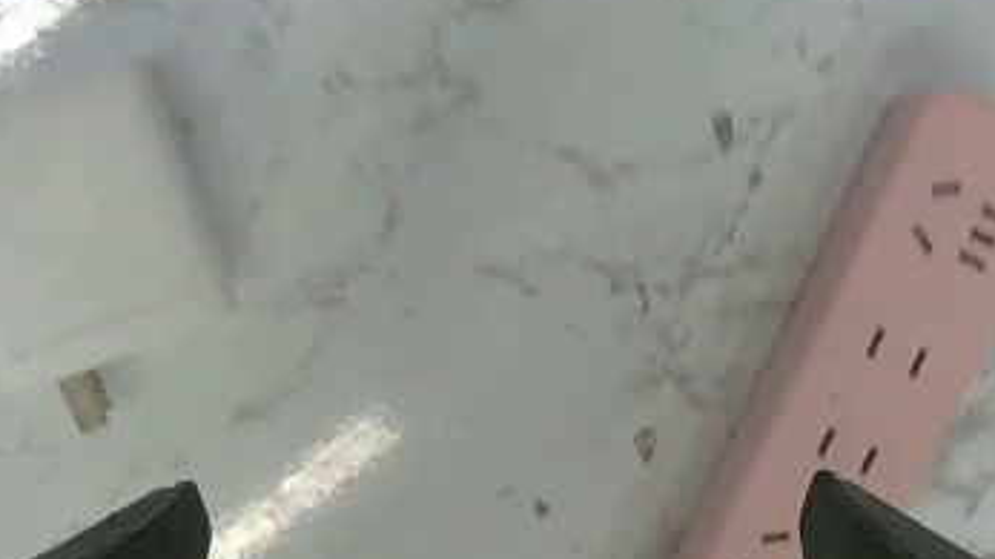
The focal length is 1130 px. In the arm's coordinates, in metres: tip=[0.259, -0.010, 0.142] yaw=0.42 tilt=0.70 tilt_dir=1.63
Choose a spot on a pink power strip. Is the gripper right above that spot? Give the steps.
Pink power strip: pixel (944, 213)
Spot straight below the gripper: (349, 327)
Error right in the image: about 0.145 m
Error up in the image: about 0.026 m
Image right, in the arm's axes = (cos(yaw), sin(yaw)) = (cos(0.42), sin(0.42)) = (0.913, 0.408)
Image up, in the arm's axes = (-sin(yaw), cos(yaw)) = (-0.408, 0.913)
Move = error right * image right + error up * image up = 0.145 * (0.913, 0.408) + 0.026 * (-0.408, 0.913) = (0.122, 0.083) m
New position = tip + move = (0.259, -0.010) + (0.122, 0.083) = (0.381, 0.073) m
Length of the move = sqrt(0.122^2 + 0.083^2) = 0.148 m
Lined up (within 0.02 m)? 0.148 >= 0.02, so no
